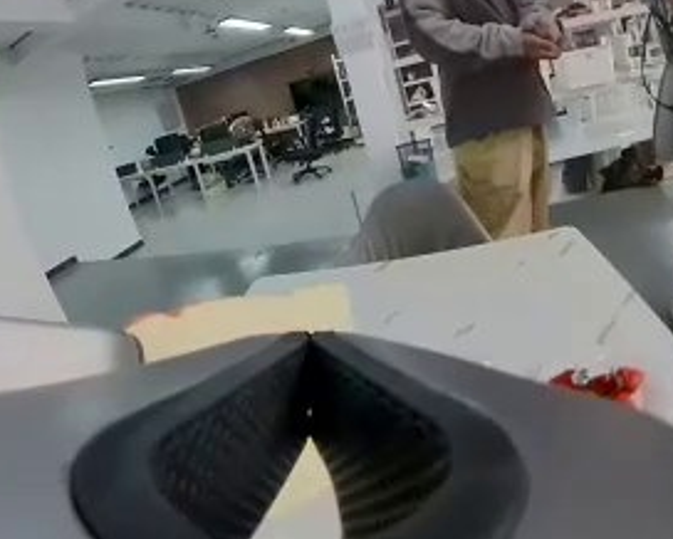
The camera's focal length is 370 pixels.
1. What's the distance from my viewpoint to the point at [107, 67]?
3.94 metres
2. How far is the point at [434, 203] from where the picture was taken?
1.01 metres
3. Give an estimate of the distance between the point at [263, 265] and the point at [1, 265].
2.00 metres
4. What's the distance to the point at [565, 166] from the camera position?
2.48 metres
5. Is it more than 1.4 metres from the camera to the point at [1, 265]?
no
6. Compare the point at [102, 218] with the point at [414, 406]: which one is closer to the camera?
the point at [414, 406]
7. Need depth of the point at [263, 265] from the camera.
2.85 metres
